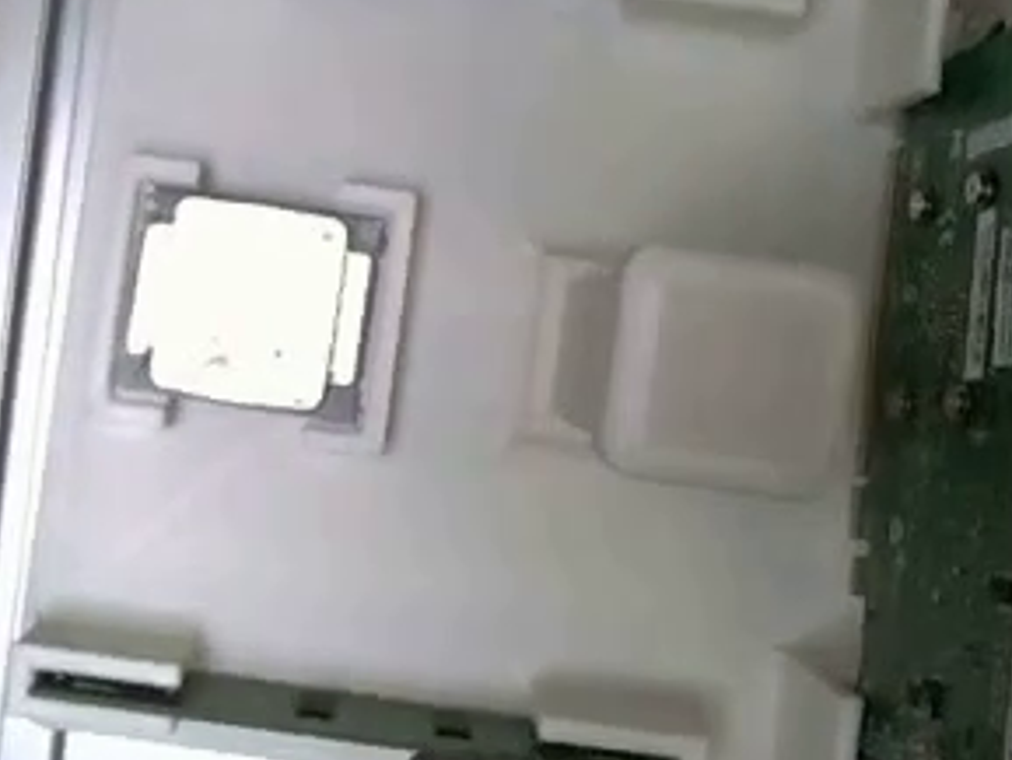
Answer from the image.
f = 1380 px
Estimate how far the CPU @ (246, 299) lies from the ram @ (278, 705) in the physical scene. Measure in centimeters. 8.5 cm
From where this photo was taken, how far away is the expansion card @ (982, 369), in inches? 9.7 in
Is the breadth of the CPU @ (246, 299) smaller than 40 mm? no
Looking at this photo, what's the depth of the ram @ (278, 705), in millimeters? 289 mm
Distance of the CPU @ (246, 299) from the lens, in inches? 11.5 in
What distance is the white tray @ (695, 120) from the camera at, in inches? 12.0 in
